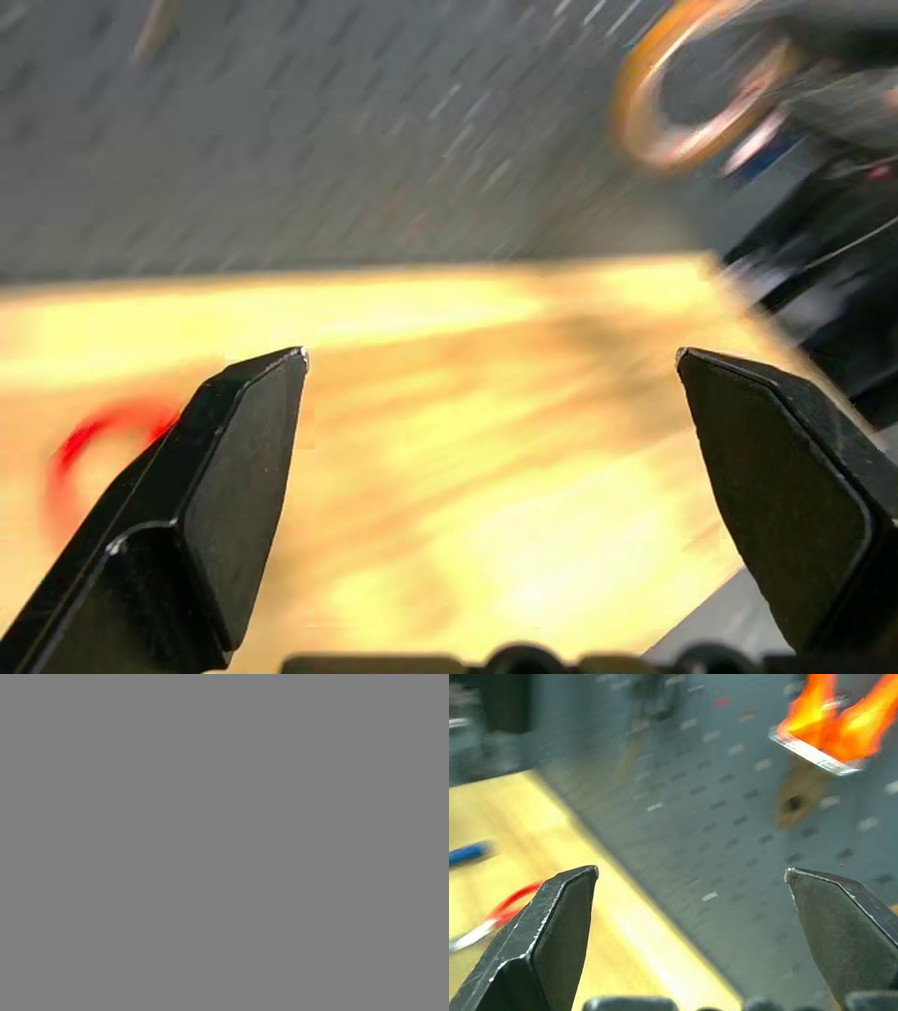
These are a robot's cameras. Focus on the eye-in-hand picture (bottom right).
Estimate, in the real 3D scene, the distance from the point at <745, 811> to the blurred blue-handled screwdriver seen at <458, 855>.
~0.364 m

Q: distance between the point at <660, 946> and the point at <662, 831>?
~0.131 m

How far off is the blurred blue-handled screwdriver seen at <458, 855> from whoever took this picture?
~0.370 m

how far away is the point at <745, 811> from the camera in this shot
~0.239 m

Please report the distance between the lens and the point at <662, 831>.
~0.334 m

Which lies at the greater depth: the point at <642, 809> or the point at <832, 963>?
the point at <642, 809>

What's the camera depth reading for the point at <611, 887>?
~0.379 m

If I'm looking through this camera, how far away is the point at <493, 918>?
~0.320 m

